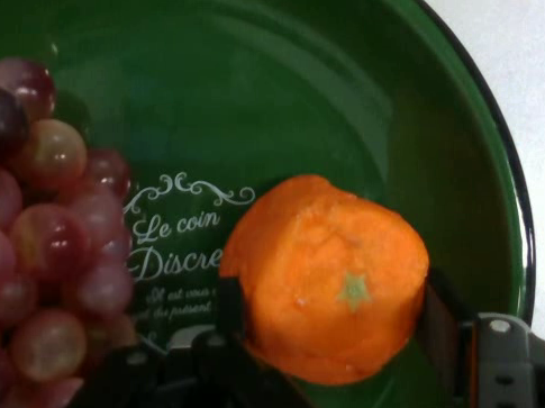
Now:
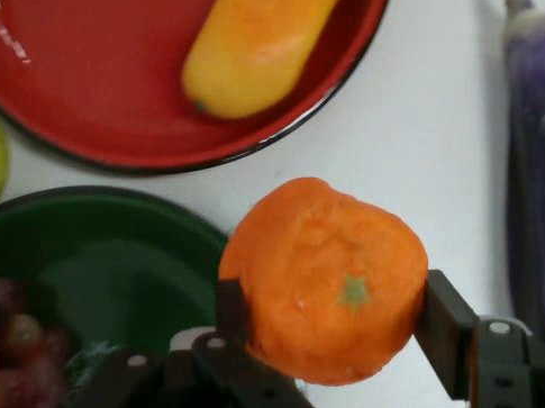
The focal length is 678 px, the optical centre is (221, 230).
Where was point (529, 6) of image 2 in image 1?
out of view
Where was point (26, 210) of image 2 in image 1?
out of view
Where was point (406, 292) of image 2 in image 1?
moved
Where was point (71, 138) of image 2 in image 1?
out of view
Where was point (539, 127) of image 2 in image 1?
out of view
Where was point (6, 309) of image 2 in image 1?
[23, 108]
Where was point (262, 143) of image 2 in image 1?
out of view
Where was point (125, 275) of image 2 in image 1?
[208, 61]
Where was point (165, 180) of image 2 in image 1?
out of view
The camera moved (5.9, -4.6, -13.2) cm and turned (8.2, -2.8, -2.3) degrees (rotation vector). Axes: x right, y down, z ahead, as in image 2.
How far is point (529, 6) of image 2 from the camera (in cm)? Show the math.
In image 1: out of view, so can't triangulate
Depth: about 31.7 cm
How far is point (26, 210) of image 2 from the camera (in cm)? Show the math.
In image 1: out of view, so can't triangulate
Depth: about 33.9 cm
